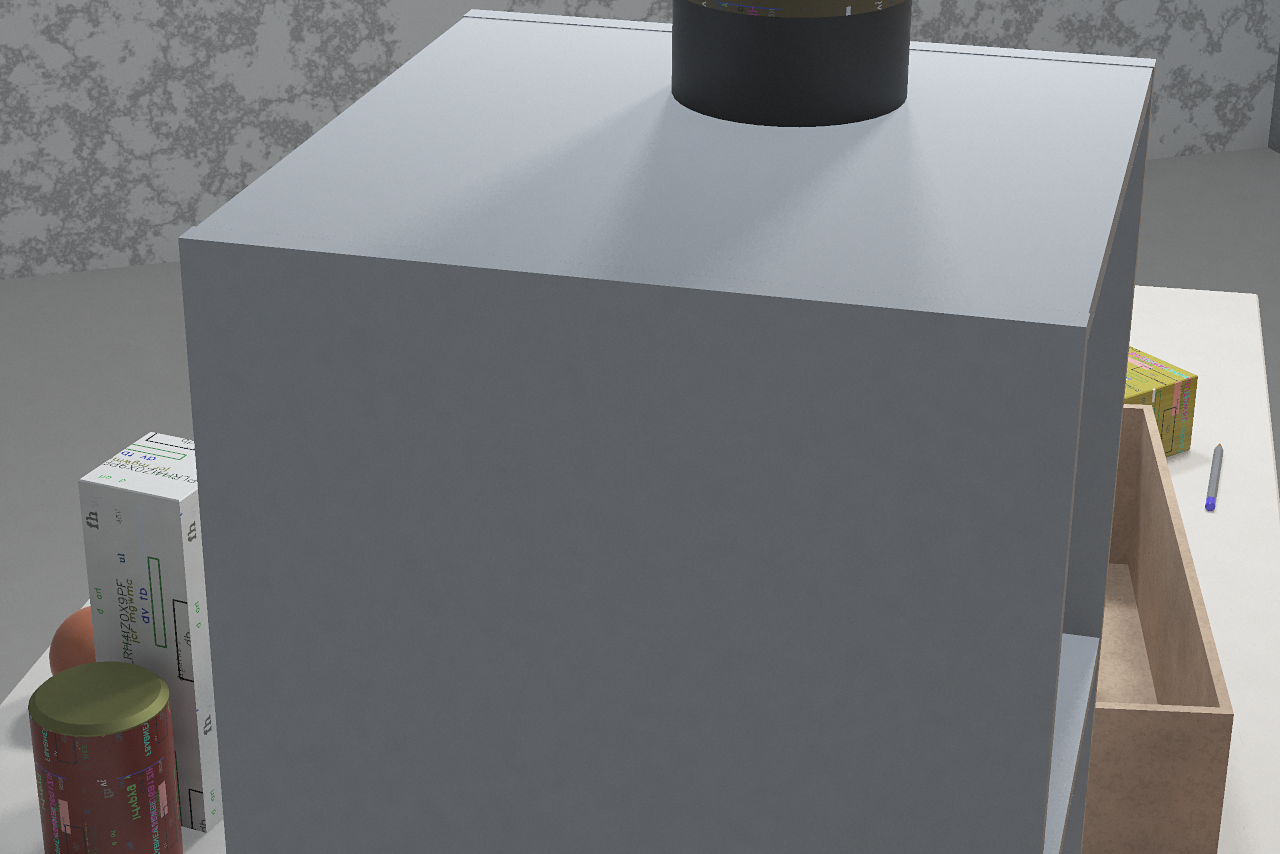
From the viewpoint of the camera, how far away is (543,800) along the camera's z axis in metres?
0.813

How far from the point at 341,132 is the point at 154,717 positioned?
0.519m

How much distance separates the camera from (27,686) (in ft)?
5.000

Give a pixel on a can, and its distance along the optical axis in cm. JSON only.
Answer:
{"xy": [105, 761], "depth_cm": 127.9}

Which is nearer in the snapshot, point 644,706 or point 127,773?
point 644,706

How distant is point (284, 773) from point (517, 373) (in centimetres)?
18.1

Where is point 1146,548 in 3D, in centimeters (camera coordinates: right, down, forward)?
(32.9, 7.9, 158.3)

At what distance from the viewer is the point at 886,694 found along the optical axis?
2.504ft

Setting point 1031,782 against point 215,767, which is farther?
point 215,767

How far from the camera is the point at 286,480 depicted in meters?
0.789

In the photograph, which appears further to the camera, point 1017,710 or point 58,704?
point 58,704

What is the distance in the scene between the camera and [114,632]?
1.345m

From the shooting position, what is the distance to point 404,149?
2.780ft

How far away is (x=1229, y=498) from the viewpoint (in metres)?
1.776

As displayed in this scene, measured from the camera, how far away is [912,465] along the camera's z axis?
729 millimetres

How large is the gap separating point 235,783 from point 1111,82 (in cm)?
41.6

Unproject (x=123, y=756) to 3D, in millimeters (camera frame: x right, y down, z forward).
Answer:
(-271, 173, 1282)

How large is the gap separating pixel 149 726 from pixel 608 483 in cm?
60.1
